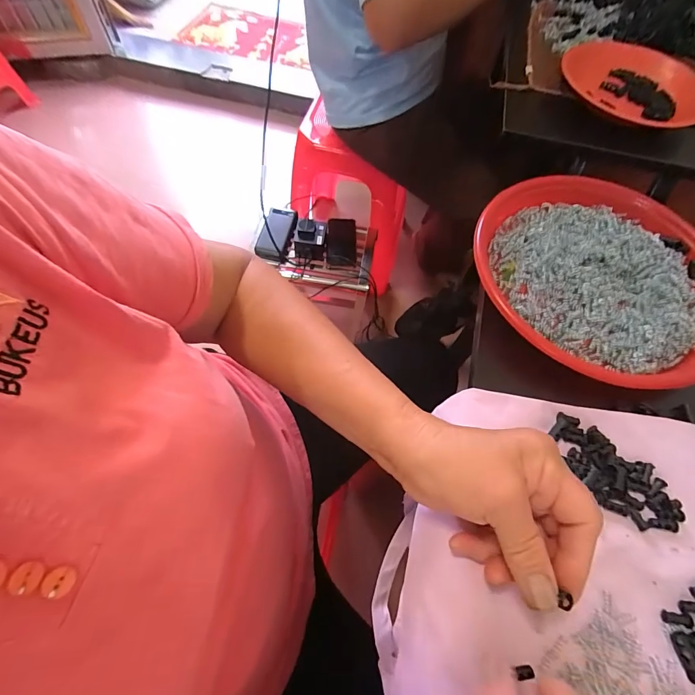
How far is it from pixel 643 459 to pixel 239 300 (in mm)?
339

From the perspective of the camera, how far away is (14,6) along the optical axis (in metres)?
1.477

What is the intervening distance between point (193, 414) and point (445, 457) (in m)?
0.146

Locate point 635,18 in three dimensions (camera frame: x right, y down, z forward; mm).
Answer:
(454, -518, 590)

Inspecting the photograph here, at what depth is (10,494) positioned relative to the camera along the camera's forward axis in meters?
0.148

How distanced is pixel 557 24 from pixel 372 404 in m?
0.750

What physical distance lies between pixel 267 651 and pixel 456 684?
0.147 metres

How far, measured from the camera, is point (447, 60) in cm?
99.1

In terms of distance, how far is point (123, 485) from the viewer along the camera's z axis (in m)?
0.177

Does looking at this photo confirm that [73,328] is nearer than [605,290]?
Yes

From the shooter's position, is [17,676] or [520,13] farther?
[520,13]

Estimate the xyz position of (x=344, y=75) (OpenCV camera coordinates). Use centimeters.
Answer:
(-0.6, -55.1, 76.0)

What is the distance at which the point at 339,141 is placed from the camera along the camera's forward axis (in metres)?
0.875

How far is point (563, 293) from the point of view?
355mm

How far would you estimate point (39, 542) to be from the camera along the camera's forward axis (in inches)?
6.07

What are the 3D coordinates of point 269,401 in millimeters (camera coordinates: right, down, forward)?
(-93, 65, 441)

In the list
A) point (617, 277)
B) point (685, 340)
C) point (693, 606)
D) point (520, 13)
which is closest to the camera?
point (693, 606)

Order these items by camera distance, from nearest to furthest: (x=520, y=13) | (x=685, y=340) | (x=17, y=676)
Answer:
(x=17, y=676)
(x=685, y=340)
(x=520, y=13)

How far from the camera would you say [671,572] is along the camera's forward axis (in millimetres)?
251

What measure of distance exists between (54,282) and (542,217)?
424 millimetres

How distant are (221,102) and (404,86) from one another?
51.81 inches

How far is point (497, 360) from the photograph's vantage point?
0.420 metres
